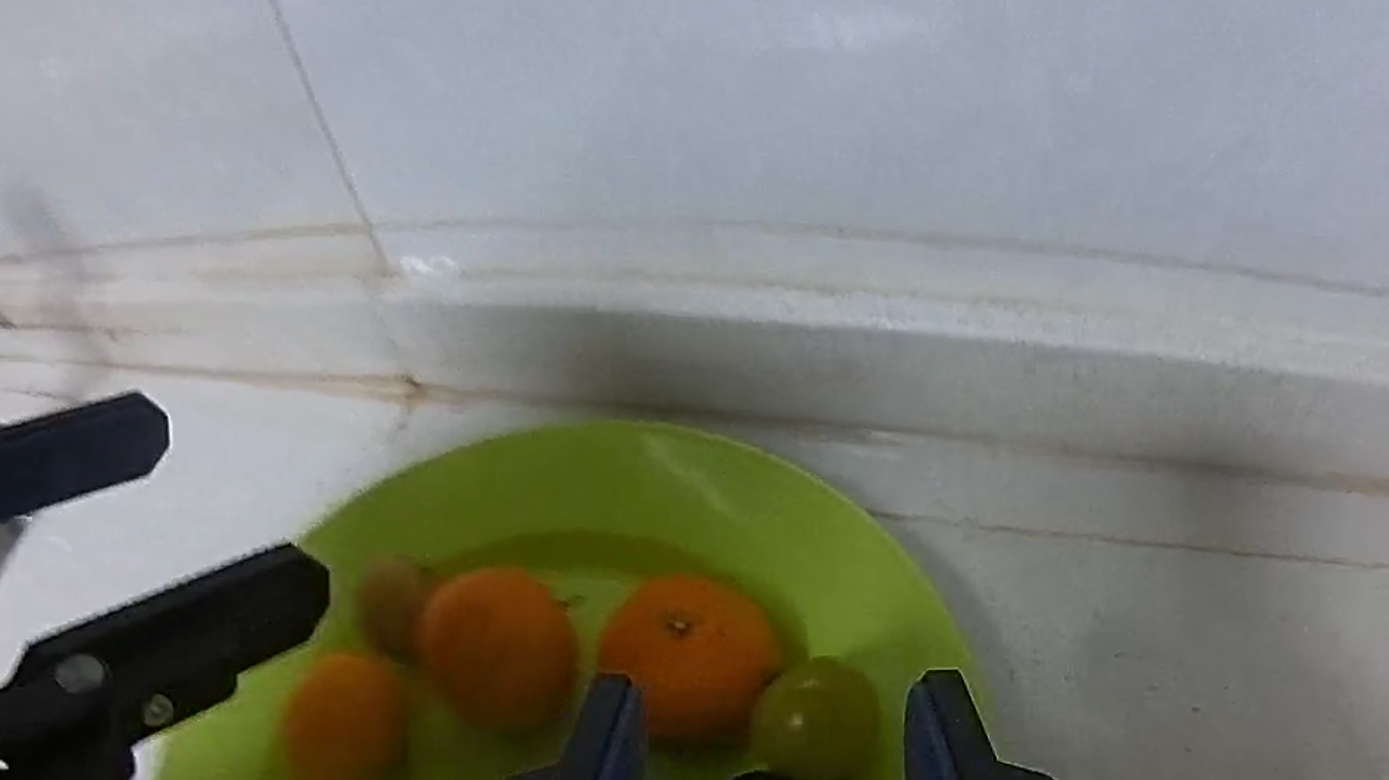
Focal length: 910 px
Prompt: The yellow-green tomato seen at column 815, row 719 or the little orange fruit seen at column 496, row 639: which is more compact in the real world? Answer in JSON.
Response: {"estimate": "yellow-green tomato"}

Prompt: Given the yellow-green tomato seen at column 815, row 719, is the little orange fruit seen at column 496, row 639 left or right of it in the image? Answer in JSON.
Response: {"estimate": "left"}

